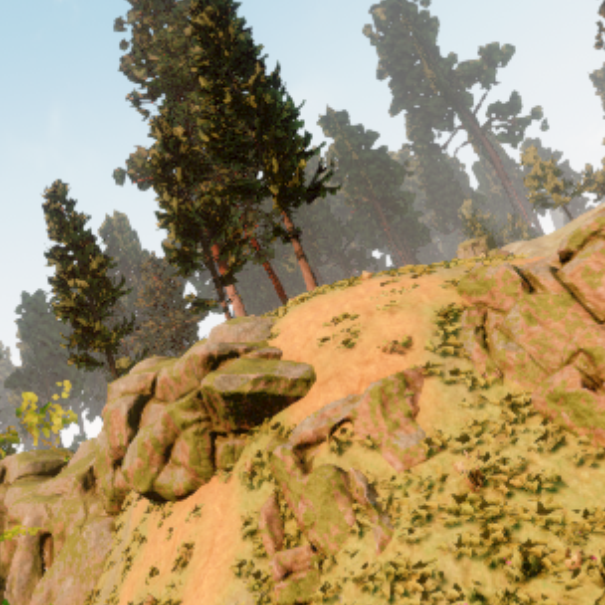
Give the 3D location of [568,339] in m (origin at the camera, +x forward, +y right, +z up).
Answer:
(16.80, 6.05, -0.79)

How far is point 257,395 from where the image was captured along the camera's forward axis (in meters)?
18.7

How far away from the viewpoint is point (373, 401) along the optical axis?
17181mm

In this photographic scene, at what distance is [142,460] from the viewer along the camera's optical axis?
21030 millimetres

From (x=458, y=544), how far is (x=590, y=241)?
8.74 meters

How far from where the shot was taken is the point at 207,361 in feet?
67.8

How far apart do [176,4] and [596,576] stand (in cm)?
6053

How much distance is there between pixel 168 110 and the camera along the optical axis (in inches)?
1539

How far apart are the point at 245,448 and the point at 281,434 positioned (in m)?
1.39

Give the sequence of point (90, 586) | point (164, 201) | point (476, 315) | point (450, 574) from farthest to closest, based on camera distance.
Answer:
point (164, 201), point (90, 586), point (476, 315), point (450, 574)

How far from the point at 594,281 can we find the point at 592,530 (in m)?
6.60

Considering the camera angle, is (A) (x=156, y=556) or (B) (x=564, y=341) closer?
(B) (x=564, y=341)

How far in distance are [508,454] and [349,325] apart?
20.7ft

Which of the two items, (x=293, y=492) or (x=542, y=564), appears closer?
(x=542, y=564)

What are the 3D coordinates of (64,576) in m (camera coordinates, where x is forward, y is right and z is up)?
(24.77, -9.55, -10.89)

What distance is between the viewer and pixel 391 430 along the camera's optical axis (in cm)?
1660

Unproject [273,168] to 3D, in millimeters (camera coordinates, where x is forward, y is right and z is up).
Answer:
(26857, -1350, 5710)

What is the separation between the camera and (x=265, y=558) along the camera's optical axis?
53.6ft

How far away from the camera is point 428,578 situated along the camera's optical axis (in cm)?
1360

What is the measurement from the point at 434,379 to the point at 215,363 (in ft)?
22.6

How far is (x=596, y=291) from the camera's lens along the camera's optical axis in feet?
56.7

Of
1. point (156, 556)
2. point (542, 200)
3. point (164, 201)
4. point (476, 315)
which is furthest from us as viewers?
point (542, 200)

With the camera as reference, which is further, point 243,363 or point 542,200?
point 542,200
